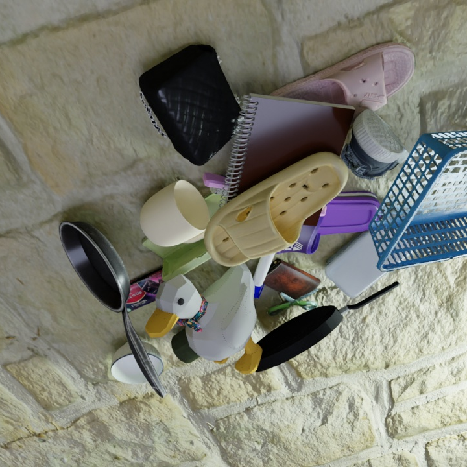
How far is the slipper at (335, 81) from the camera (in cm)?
92.2
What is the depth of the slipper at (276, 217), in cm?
92.8
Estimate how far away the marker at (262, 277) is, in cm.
119.4
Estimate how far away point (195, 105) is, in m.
0.838
